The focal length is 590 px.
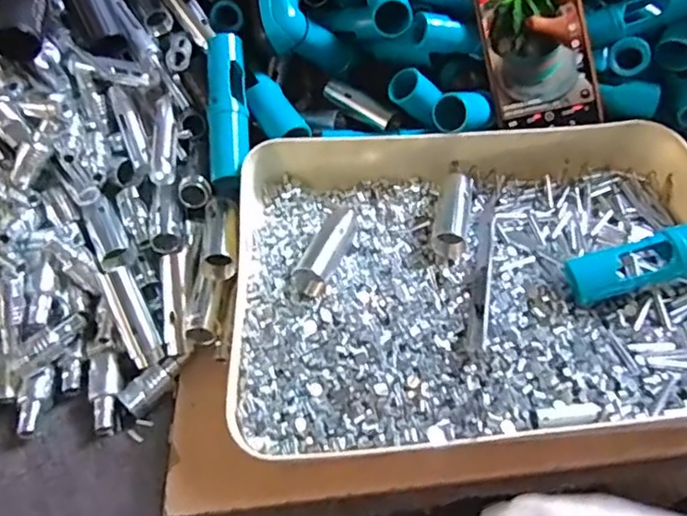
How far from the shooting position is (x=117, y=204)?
1.495 ft

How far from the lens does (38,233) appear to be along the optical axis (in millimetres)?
438

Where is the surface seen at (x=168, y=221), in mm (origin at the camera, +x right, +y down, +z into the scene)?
(-130, -29, 436)

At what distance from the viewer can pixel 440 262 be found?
41.5 centimetres

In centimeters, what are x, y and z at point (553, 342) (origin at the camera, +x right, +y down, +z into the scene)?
(12.6, 4.8, 37.0)

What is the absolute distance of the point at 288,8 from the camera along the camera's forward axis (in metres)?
0.448

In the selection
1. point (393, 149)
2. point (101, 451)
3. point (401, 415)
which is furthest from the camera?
point (393, 149)

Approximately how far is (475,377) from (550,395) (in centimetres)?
4.2

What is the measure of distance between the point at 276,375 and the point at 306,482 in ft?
0.224

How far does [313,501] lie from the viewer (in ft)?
1.218

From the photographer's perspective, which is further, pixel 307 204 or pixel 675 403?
pixel 307 204

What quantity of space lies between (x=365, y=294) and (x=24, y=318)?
0.236 metres

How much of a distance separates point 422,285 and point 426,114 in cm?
13.5

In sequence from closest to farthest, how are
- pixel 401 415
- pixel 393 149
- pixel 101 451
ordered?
pixel 401 415
pixel 101 451
pixel 393 149

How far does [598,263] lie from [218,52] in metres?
0.315

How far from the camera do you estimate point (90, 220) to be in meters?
0.444

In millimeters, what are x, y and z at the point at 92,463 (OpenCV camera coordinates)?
(-160, 128, 397)

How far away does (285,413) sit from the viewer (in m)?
0.355

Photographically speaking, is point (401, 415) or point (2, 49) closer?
point (401, 415)

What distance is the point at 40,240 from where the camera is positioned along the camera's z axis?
43.7 cm

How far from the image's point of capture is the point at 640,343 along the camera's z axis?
37.2 centimetres

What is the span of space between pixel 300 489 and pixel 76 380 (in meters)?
0.173

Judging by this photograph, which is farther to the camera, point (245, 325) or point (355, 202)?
point (355, 202)
